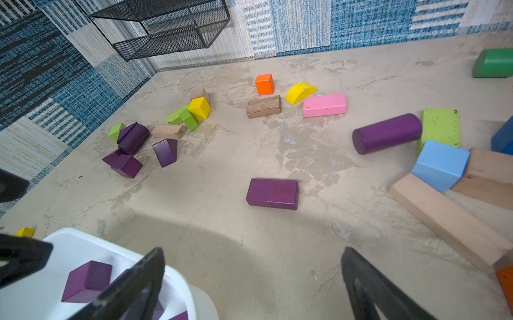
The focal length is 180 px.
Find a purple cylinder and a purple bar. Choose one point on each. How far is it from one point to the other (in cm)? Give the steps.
Purple cylinder: at (387, 133), depth ≈ 19.9 cm
Purple bar: at (272, 193), depth ≈ 21.1 cm
Gap across the image ≈ 14.1 cm
Depth gap = 21.1 − 19.9 = 1.2 cm
Straight-line distance = √(gap across the image² + depth gap²) = √(14.1² + 1.2²) = 14.2 cm
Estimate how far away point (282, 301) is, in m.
0.162
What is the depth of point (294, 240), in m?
0.189
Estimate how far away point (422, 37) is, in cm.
34.2
